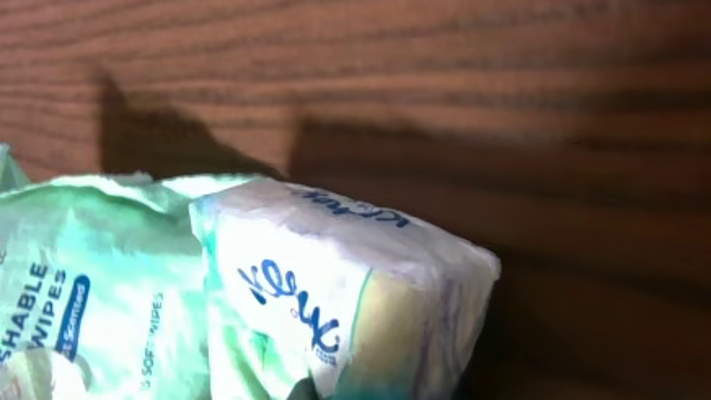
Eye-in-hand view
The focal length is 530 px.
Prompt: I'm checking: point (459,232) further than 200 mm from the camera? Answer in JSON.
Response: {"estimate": false}

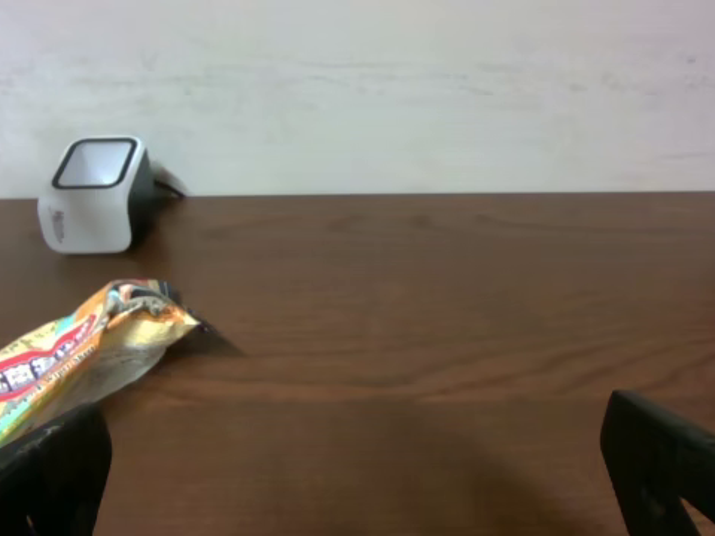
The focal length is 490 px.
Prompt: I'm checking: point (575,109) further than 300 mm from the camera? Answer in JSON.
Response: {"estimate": true}

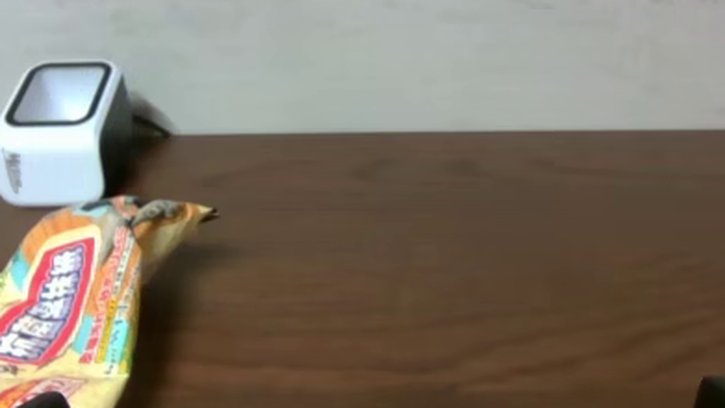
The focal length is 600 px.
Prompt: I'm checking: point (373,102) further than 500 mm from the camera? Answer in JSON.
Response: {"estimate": true}

